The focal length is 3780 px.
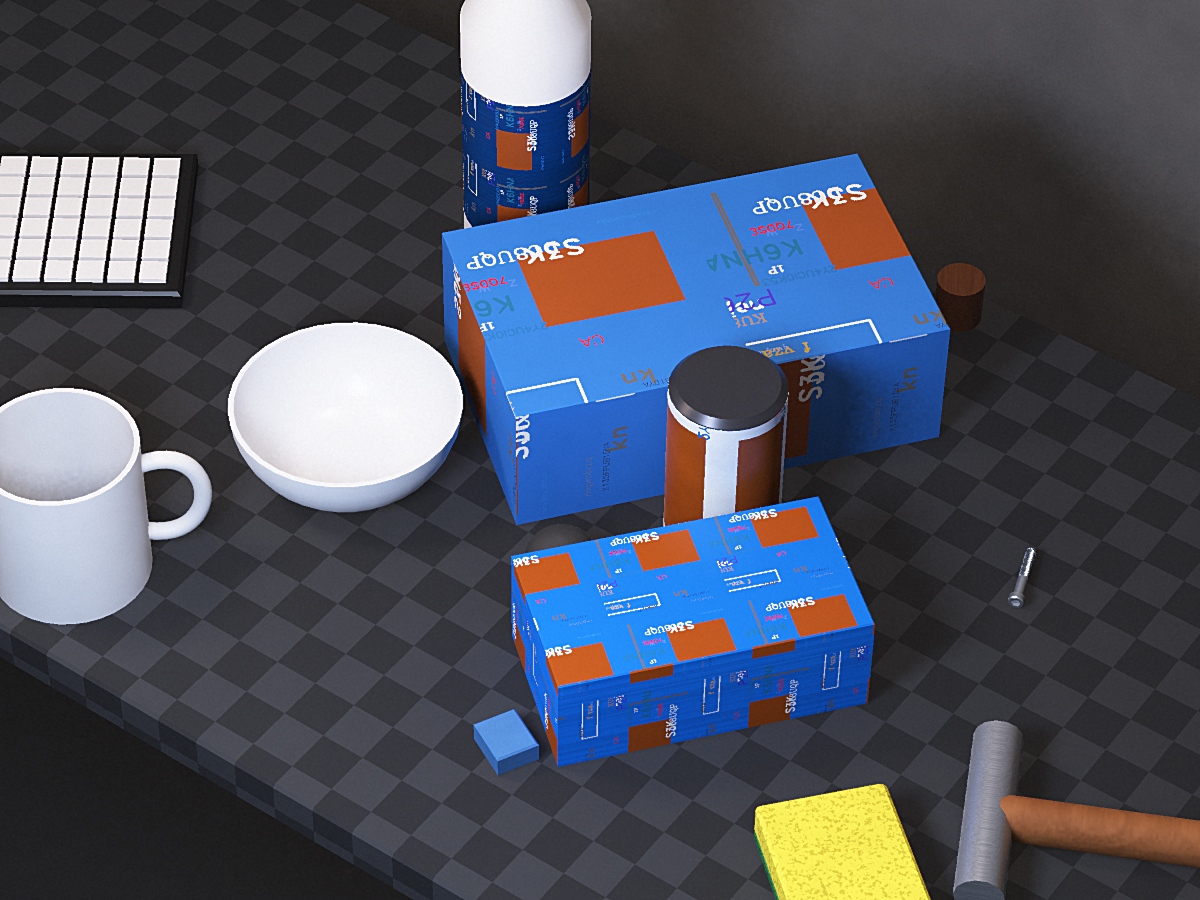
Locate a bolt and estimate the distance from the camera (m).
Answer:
(1022, 580), 2.124 m

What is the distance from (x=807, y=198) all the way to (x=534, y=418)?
0.240 meters

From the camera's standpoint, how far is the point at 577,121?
7.271 ft

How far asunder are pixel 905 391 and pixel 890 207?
47.5cm

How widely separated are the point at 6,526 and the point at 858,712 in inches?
18.70

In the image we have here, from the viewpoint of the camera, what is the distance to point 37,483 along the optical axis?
214.0 centimetres

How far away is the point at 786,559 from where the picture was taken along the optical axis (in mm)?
2053

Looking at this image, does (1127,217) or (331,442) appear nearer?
(331,442)

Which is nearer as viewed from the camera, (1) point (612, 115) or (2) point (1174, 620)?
(2) point (1174, 620)

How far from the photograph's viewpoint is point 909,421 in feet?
7.203

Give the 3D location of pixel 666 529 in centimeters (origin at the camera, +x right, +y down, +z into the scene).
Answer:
(3.6, 4.3, 206.8)

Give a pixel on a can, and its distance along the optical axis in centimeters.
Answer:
(724, 434), 205.1 centimeters

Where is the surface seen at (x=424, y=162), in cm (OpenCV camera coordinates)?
(-11.0, -18.1, 238.0)

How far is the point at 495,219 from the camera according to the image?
2.256 meters

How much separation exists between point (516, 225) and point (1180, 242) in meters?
0.511

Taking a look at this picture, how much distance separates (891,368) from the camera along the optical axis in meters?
2.159

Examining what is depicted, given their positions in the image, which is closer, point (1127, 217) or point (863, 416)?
point (863, 416)

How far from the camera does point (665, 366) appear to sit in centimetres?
212.6

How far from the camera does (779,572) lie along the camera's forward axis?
80.57 inches
